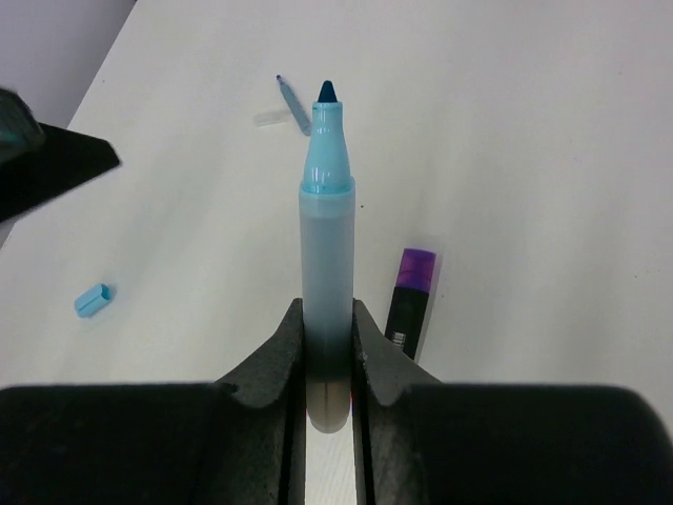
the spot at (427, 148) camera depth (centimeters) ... 37
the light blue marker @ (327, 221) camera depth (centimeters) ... 10
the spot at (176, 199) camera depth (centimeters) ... 48
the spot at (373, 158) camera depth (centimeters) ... 39
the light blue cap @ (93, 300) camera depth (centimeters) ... 45
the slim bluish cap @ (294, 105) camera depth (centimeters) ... 45
